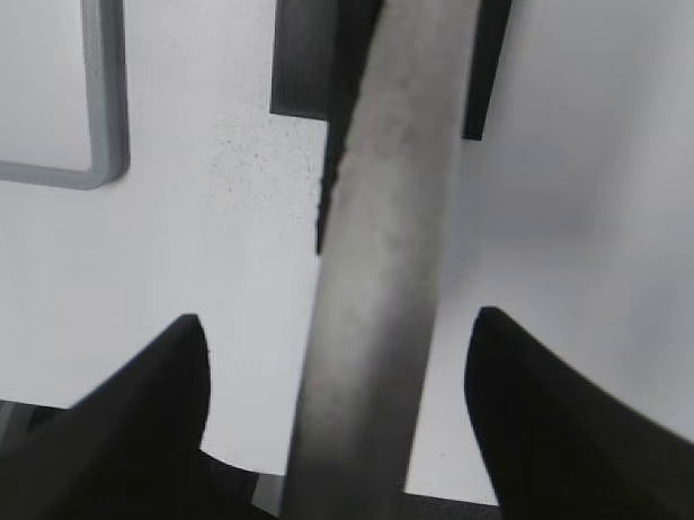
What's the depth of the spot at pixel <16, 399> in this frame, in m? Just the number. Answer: 0.279
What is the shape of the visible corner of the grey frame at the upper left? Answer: Rounded
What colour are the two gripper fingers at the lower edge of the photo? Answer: Black
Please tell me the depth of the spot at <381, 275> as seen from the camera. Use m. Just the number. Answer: 0.092
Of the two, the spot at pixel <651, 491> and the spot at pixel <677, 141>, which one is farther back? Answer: spot at pixel <677, 141>
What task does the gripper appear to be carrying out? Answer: Holding or moving a long object
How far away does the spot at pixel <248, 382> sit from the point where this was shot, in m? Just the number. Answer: 0.268
